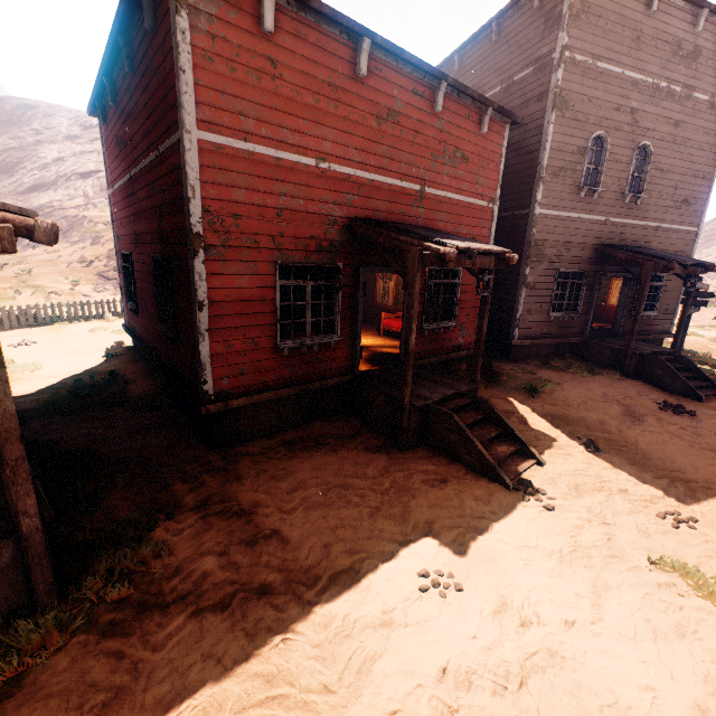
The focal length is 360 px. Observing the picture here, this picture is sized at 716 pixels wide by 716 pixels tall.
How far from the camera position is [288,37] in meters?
5.43

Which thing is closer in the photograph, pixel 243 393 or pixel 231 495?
pixel 231 495

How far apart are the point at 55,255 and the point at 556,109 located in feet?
96.3

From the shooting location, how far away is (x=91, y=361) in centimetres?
1080

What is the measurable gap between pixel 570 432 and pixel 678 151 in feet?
37.9

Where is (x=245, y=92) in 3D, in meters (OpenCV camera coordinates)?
(-1.64, -3.88, 5.23)

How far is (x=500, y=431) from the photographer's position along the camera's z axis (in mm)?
6773

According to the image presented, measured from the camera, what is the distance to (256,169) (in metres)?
5.59

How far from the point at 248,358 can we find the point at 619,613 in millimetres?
5862

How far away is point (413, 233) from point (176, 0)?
171 inches

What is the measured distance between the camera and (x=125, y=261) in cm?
1029

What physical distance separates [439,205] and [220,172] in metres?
5.09

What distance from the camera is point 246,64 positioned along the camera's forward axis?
515cm

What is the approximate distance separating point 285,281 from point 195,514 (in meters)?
3.87

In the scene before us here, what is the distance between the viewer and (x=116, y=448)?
6.28 m

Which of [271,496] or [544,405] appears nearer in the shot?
[271,496]

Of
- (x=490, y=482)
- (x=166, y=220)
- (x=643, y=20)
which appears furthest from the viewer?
(x=643, y=20)

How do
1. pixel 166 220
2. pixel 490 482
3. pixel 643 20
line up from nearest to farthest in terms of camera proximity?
pixel 490 482
pixel 166 220
pixel 643 20

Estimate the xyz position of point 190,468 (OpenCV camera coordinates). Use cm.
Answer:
(-272, 179, 581)

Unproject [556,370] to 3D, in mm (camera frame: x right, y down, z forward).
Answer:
(6279, 407, 11320)

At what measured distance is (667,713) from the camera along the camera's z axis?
2875 millimetres

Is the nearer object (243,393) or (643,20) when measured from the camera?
(243,393)

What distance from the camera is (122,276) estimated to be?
35.9 feet
